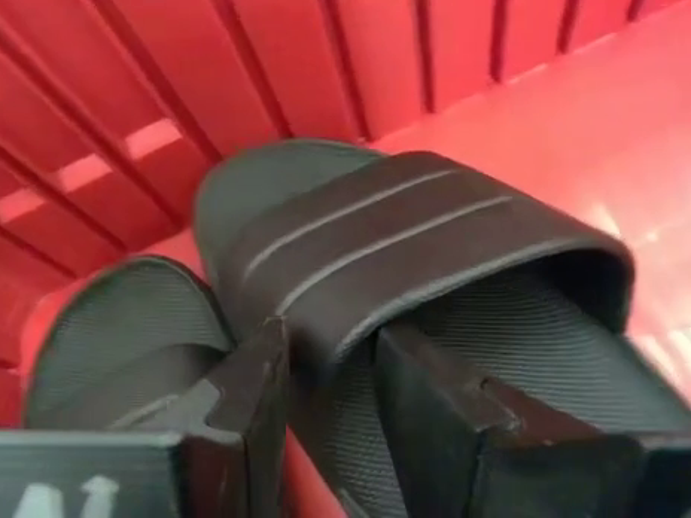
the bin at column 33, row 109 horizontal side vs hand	left
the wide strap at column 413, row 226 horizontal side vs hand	right
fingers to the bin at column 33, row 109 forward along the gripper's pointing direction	75 mm
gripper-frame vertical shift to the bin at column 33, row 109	up by 46 mm
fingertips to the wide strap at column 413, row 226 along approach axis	15 mm
